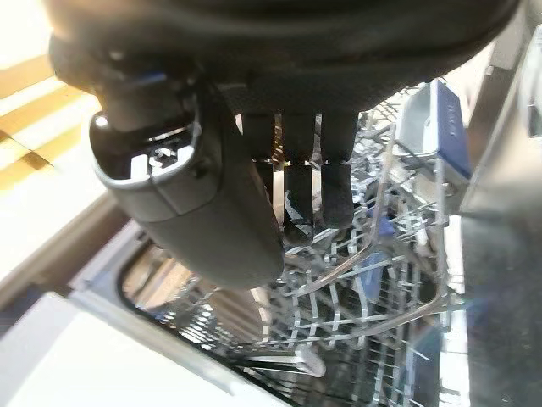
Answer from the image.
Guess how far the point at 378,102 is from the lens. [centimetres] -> 7.0 cm
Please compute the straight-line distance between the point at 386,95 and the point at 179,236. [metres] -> 0.065 m
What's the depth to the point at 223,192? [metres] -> 0.062 m
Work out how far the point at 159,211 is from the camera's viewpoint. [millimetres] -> 61 mm
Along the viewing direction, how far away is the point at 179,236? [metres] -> 0.069 m
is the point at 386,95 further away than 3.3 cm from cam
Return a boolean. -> True
